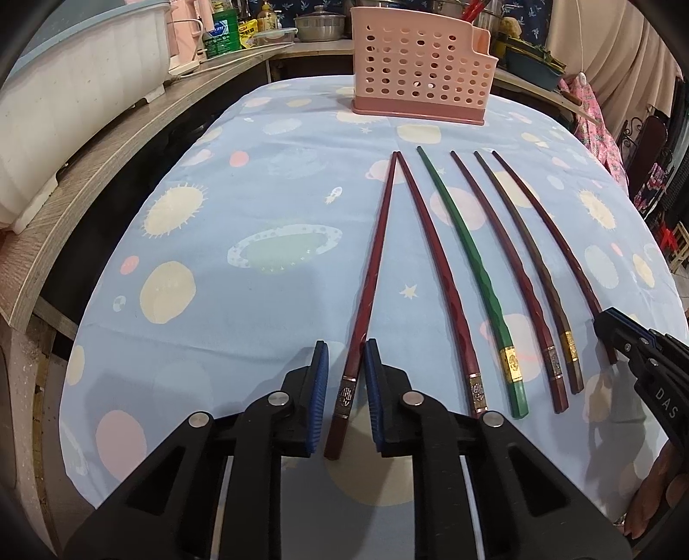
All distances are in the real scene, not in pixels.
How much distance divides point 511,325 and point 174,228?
25.0 centimetres

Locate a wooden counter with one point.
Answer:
(86, 172)

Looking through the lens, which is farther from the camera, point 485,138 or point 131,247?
point 485,138

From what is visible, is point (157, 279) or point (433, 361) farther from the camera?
point (157, 279)

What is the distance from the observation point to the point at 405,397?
77 mm

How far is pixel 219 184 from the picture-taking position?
20.7cm

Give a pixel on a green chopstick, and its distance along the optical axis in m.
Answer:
(473, 257), 0.155 m

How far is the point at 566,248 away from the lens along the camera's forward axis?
0.162 meters

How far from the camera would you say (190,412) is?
0.355 ft

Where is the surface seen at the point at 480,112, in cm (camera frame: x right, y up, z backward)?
(18.4, 22.8, -27.4)

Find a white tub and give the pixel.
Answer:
[77, 86]

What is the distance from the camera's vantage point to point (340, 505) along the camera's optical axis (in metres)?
0.086

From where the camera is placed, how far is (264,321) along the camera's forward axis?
13.8 cm

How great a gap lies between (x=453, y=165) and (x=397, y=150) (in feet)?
0.180

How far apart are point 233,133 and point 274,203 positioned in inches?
6.50

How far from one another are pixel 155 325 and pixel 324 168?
0.587 feet

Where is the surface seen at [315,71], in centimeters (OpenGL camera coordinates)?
(-9.0, 62.1, -60.8)

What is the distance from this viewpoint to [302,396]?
81mm

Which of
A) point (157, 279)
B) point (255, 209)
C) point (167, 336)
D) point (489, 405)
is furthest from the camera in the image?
point (255, 209)

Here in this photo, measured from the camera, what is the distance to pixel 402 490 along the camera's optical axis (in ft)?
0.293

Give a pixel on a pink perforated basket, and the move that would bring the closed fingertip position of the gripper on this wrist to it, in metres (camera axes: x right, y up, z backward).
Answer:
(417,64), offset (0.085, 0.287, -0.097)
